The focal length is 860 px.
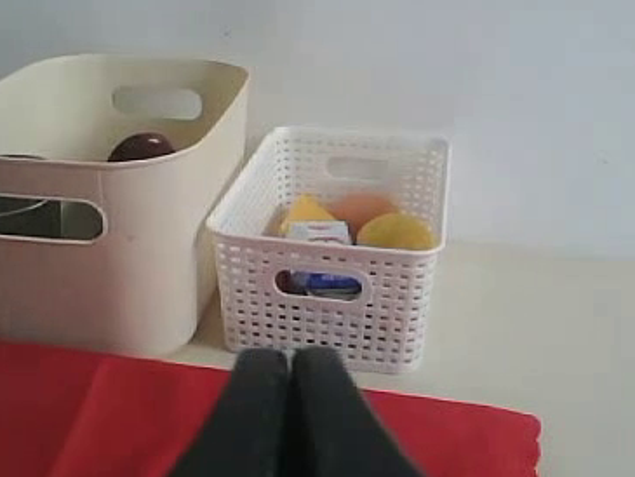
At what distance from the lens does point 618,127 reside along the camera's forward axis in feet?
2.136

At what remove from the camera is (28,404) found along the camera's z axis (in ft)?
1.607

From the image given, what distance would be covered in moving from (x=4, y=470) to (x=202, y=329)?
16.7 cm

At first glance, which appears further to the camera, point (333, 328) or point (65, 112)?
point (65, 112)

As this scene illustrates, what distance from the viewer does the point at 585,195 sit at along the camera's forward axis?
68.3 cm

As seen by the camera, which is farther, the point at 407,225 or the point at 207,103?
the point at 207,103

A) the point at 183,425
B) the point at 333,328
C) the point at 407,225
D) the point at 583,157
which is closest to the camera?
the point at 183,425

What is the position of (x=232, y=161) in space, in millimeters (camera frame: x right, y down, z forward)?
(-60, -55, 600)

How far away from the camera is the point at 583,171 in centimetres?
67.3

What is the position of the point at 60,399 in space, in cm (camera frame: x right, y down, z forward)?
(-14.7, 9.2, 49.5)

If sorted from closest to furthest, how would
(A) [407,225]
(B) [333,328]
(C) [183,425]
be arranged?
(C) [183,425] → (B) [333,328] → (A) [407,225]

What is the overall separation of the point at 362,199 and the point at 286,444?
605 mm

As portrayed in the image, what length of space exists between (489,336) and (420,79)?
0.675ft

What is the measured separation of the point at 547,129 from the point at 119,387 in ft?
1.223

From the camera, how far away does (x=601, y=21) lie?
615 mm

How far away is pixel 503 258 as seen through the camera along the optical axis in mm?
694

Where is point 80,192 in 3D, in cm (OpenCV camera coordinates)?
(-13.3, -2.6, 47.6)

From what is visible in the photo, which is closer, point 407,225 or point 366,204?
point 407,225

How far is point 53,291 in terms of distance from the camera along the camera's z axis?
51.6cm

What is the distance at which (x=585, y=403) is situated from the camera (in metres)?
0.527

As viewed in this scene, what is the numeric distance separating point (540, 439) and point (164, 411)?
210 mm

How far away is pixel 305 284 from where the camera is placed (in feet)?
1.735
